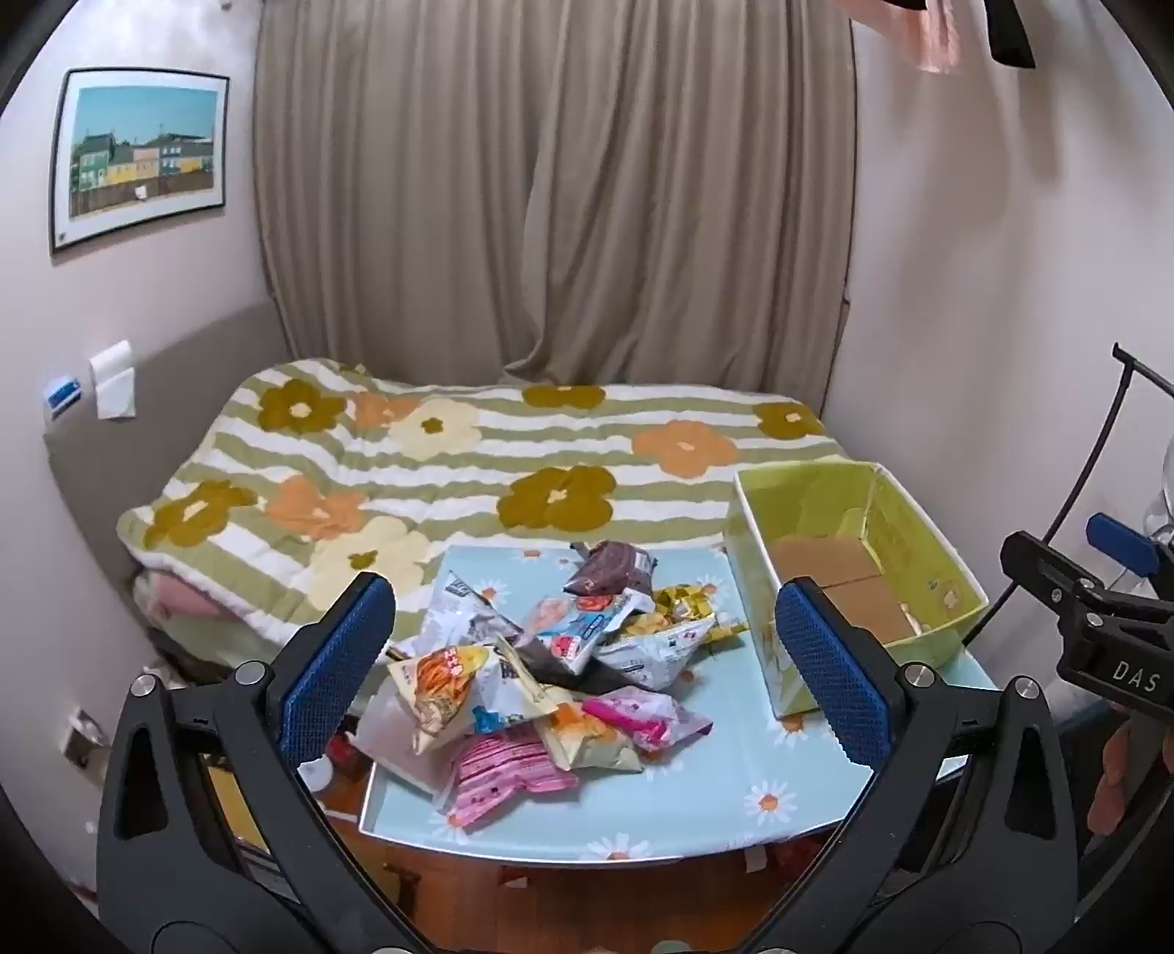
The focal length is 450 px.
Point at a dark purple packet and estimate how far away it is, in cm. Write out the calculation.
Position in the image: (613, 568)
Edge pixels: (577, 568), (654, 568)
Apparent size = 654 - 577 = 77 px
Real size ≈ 9.3 cm
Distance from the camera = focal length * real size / apparent size = 450 * 9.3 / 77 = 54.4 cm
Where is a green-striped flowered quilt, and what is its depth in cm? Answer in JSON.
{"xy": [328, 472], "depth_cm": 104.7}
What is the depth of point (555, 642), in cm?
36.1
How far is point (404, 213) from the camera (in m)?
1.349
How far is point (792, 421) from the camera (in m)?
1.350
